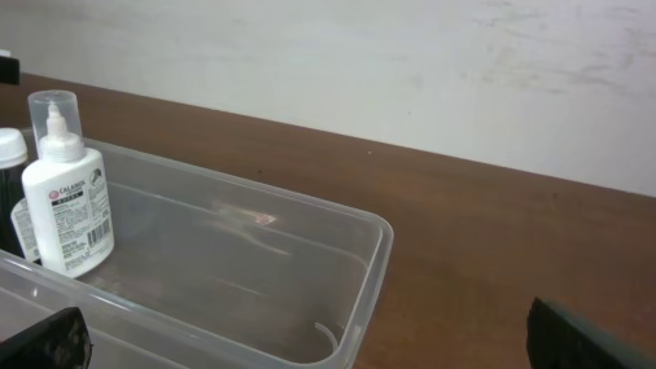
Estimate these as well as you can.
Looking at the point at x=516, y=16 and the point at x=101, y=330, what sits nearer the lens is the point at x=101, y=330.
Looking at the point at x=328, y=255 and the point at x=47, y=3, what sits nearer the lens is the point at x=328, y=255.
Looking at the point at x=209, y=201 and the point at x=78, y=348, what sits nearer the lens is the point at x=78, y=348.
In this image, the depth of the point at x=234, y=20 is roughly 62.1cm.
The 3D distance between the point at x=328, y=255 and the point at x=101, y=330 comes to 14.9cm.
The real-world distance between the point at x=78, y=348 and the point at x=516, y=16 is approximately 56.5cm.
